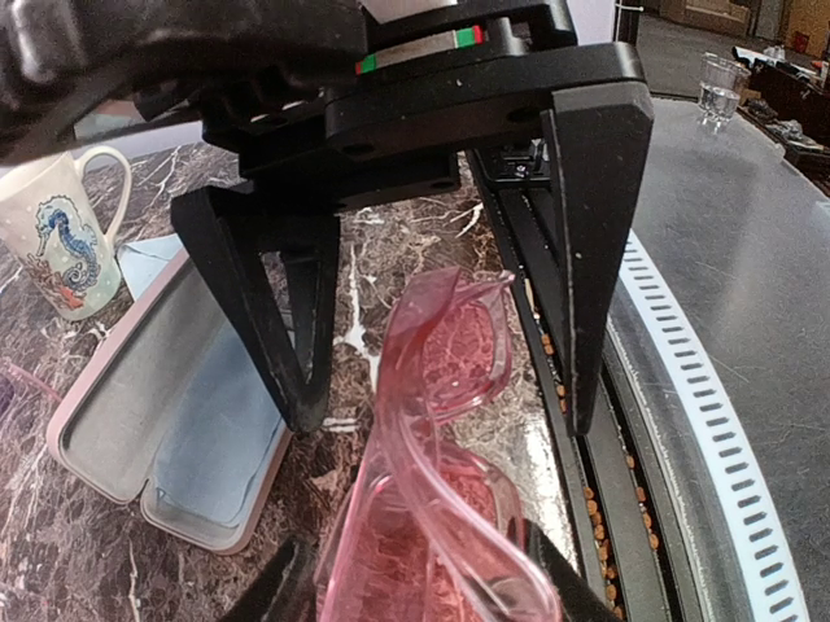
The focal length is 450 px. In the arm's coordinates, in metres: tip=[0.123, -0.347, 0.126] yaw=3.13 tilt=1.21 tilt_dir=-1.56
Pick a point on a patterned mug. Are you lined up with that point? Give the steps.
Patterned mug: at (49, 227)
Where the gripper would land if lowered straight down: (430, 609)
Offset right in the picture: about -0.282 m
Offset up in the picture: about 0.211 m
Picture right, in the arm's axes = (cos(yaw), sin(yaw)) = (cos(3.13), sin(3.13)) = (-1.000, 0.012)
Picture up, in the arm's axes = (-sin(yaw), cos(yaw)) = (-0.012, -1.000)
Move = offset right * picture right + offset up * picture up = -0.282 * (-1.000, 0.012) + 0.211 * (-0.012, -1.000) = (0.279, -0.214) m
New position = tip + move = (0.123, -0.347) + (0.279, -0.214) = (0.402, -0.561) m
Length of the move = sqrt(0.279^2 + (-0.214)^2) = 0.352 m
Lined up (within 0.02 m)? 0.352 >= 0.02, so no
